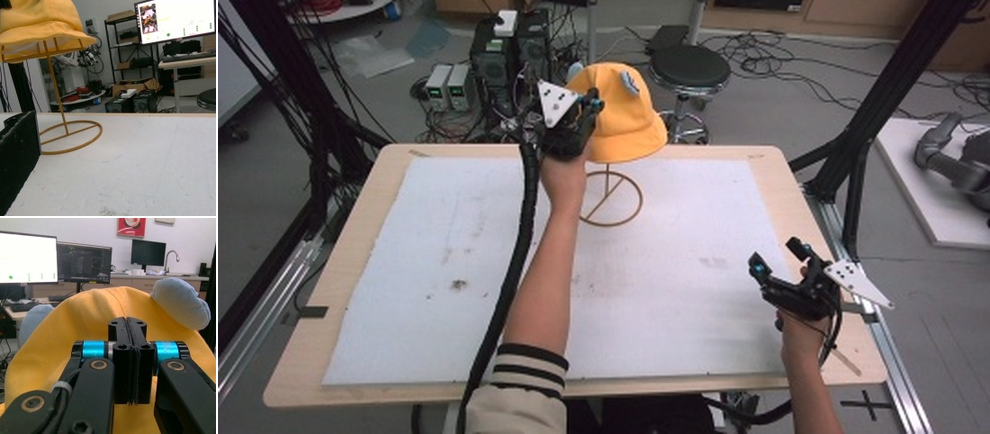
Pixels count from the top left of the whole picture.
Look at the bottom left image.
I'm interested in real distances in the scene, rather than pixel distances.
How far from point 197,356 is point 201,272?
399.7 cm

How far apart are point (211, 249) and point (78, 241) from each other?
2507 millimetres

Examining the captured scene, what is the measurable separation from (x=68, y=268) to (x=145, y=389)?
168.7 centimetres

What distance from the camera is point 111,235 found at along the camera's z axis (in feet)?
9.86

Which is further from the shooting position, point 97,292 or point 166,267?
point 166,267

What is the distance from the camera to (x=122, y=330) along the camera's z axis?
0.334 feet

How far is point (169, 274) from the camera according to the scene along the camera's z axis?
324.6 cm

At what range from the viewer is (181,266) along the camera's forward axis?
3.54 metres

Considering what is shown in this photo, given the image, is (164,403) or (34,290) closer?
(164,403)

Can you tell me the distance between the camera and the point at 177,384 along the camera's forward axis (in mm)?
63

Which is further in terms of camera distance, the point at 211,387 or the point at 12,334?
the point at 12,334

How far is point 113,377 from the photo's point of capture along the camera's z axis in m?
0.07

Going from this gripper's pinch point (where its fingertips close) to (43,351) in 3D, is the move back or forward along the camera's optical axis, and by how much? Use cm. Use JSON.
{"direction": "forward", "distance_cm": 2.6}

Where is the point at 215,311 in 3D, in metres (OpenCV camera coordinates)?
(0.663, -0.086, 1.202)

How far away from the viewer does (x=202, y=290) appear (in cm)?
301.1

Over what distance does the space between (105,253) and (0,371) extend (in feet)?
4.47

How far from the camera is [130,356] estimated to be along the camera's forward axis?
8.4cm

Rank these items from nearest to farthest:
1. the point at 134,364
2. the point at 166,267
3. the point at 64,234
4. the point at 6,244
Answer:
1. the point at 134,364
2. the point at 6,244
3. the point at 64,234
4. the point at 166,267

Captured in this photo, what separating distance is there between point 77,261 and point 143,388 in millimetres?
1702

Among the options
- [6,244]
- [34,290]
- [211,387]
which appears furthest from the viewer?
[34,290]

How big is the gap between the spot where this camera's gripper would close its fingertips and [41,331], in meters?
0.07

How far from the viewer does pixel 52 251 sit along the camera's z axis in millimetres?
1499

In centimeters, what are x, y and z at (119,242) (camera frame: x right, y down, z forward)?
(17.7, -131.6, 308.4)

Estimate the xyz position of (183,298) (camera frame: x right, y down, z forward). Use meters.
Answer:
(0.059, -0.022, 0.153)

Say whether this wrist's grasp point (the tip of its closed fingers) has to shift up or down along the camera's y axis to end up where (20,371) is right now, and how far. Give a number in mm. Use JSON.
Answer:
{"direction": "down", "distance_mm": 23}

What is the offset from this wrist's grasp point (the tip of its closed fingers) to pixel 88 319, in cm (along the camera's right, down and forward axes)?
(-2.3, -1.2, 3.1)

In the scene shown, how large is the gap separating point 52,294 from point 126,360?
2344mm
